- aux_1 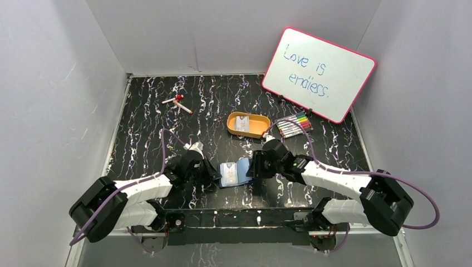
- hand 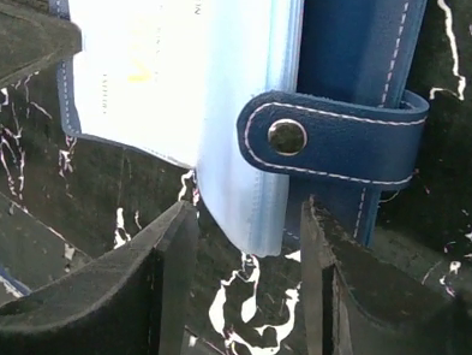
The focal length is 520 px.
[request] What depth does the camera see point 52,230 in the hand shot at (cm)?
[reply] 31.1 centimeters
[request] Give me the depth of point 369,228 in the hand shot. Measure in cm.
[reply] 15.2 centimeters
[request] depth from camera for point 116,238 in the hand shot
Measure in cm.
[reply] 27.2 centimeters
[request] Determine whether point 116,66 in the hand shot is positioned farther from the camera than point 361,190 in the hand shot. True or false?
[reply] true
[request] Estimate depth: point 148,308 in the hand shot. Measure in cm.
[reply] 9.4 centimeters
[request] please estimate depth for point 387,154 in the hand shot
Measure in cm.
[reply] 13.0 centimeters
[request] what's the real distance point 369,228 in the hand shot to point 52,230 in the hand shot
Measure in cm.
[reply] 21.6 centimeters
